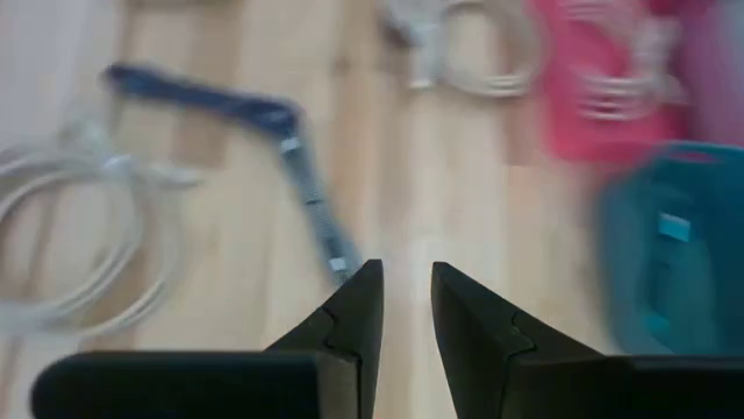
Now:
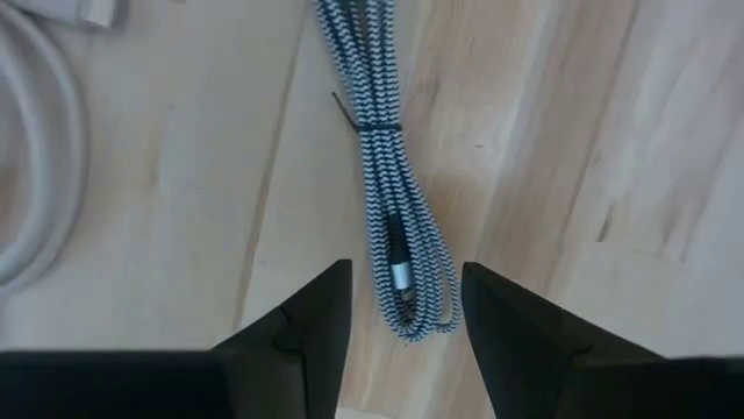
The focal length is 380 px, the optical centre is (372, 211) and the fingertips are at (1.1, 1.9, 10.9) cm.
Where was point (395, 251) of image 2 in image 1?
[328, 253]
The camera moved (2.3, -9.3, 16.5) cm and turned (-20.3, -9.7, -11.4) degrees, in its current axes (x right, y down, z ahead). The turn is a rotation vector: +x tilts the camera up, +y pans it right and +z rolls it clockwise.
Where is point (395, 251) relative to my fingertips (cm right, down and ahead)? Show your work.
Match in image 1: (328, 253)
Lens distortion: small
Corrected for the turn = (328, 253) rotated by (20.3, 9.7, 11.4) degrees = (399, 114)
Shift in y = 114 - 251 = -137 px
Pixels from centre = 114 - 211 = -97 px
Depth = (focal length * move down - pixels from centre * move ahead) / shift = (380 * (-9.3) - (-97) * 16.5) / (-137) = (-3534 - (-1600.5)) / (-137) = -1933.5 / (-137) = 14.1 cm
Right of the camera = (x - centre x) * depth / focal length = (395 - 372) * 14.1 / 380 = 0.9 cm
Down from the camera = (y - centre y) * depth / focal length = (251 - 211) * 14.1 / 380 = 1.5 cm
From the fingertips = (right, down, depth) - fingertips = (0.9, 1.5, 14.1) - (1.1, 1.9, 10.9) = (-0.2, -0.4, 3.2) cm
If I closed now, would that point be between the fingertips? no
